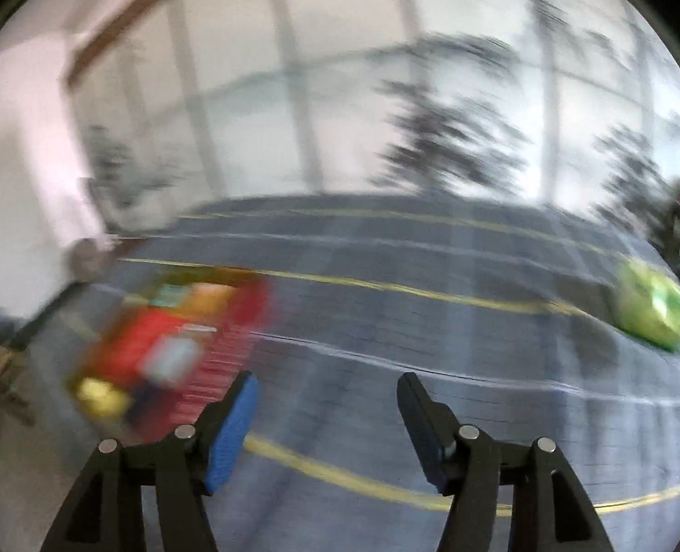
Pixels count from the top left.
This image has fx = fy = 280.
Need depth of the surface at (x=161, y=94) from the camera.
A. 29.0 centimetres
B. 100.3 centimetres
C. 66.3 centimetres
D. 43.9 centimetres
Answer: B
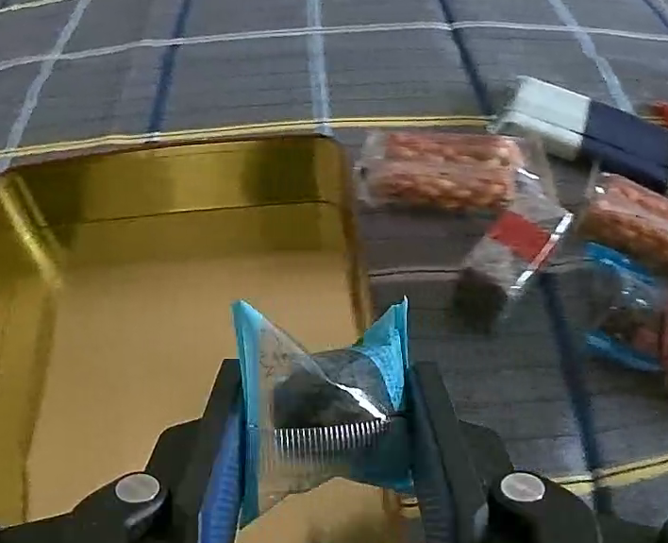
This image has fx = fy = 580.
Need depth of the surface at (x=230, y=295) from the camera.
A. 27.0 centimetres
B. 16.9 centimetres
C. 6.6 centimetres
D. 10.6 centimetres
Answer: A
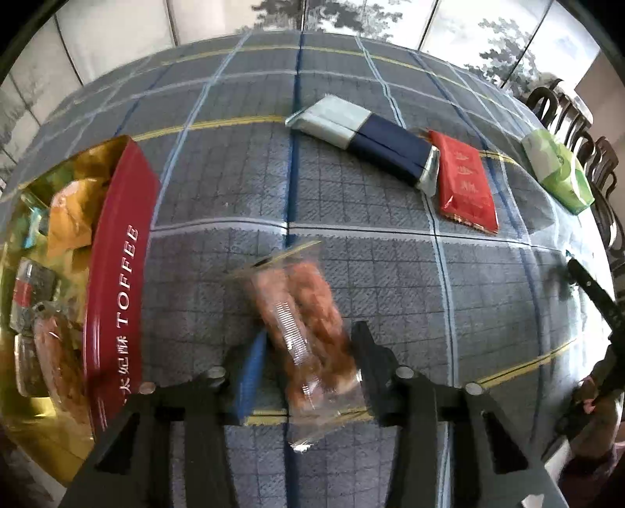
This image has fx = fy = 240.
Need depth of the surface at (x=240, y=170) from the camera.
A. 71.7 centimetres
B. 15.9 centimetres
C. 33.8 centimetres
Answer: B
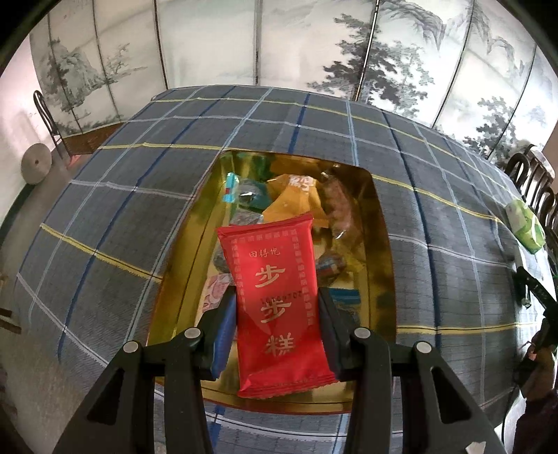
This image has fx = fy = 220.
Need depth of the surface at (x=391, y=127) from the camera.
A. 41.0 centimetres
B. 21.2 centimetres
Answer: A
